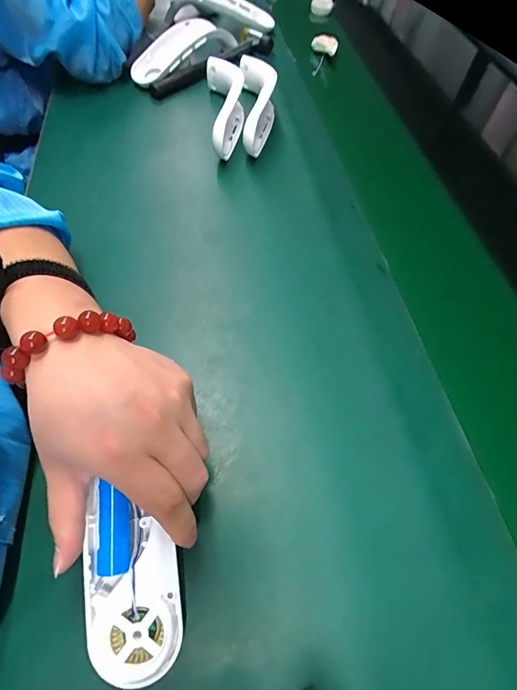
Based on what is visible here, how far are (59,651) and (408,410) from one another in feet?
0.961

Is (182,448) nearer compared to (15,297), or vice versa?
(182,448)

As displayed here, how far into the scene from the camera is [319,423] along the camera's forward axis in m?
0.355

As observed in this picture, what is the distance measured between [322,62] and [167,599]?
0.778 m

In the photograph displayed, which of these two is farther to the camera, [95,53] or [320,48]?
[320,48]

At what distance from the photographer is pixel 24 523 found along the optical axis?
0.780 ft

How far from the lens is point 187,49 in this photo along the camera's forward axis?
20.97 inches

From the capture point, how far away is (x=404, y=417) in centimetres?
30.4

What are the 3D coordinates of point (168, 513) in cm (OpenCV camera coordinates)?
(-4.9, 9.3, 19.5)

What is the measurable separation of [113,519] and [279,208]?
361mm

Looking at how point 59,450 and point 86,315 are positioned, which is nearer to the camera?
point 59,450

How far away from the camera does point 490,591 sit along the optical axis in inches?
9.17

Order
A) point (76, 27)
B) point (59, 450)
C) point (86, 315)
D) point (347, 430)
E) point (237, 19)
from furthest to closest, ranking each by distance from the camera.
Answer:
point (237, 19) > point (76, 27) > point (347, 430) > point (86, 315) > point (59, 450)

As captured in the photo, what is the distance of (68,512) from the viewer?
20.2 centimetres

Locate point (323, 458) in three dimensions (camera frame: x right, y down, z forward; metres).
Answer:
(0.061, 0.106, 0.331)

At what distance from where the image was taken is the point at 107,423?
0.624 ft

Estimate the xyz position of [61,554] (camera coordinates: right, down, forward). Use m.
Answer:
(-0.109, 0.117, 0.197)

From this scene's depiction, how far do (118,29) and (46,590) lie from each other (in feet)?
2.134

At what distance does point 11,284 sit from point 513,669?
0.391 meters

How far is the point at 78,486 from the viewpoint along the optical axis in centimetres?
20.6

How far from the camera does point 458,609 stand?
0.231 metres

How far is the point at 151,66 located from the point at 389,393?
1.907 feet

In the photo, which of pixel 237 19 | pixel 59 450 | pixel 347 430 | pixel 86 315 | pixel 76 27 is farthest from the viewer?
pixel 237 19
